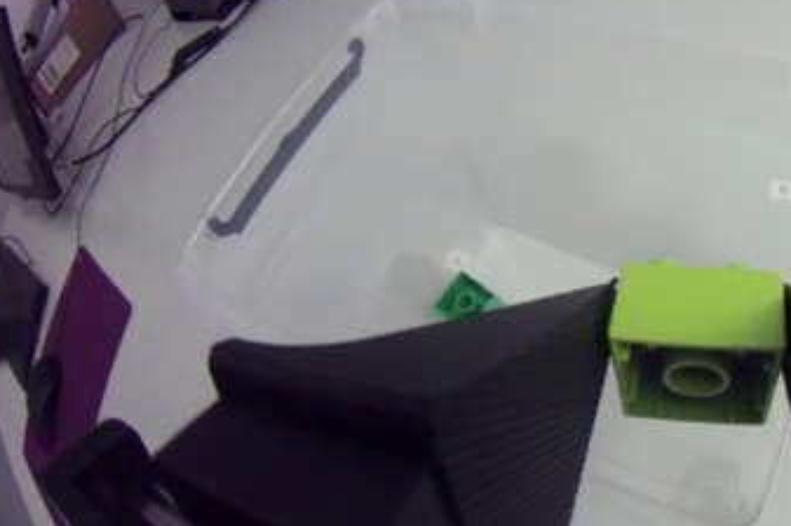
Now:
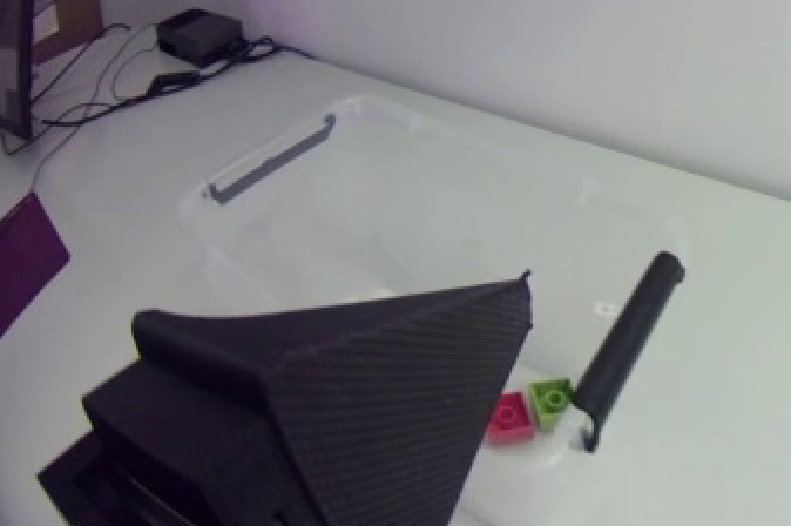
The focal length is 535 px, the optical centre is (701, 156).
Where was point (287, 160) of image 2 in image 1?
[311, 127]
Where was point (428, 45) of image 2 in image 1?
out of view
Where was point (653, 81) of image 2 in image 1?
out of view
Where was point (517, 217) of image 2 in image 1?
[679, 119]
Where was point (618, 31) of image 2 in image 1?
out of view
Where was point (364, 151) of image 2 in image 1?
[420, 69]
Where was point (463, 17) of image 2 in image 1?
out of view
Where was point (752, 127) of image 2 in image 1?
out of view
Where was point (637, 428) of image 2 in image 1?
out of view
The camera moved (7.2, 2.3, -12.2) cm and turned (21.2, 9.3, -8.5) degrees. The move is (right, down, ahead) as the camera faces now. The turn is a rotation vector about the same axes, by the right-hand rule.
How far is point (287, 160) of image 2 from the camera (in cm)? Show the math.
Same point in image 1: (311, 127)
Lens distortion: too large to triangulate
Estimated depth: about 29.1 cm
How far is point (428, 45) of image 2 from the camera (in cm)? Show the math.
Same point in image 1: out of view, so can't triangulate
Estimated depth: about 70.3 cm
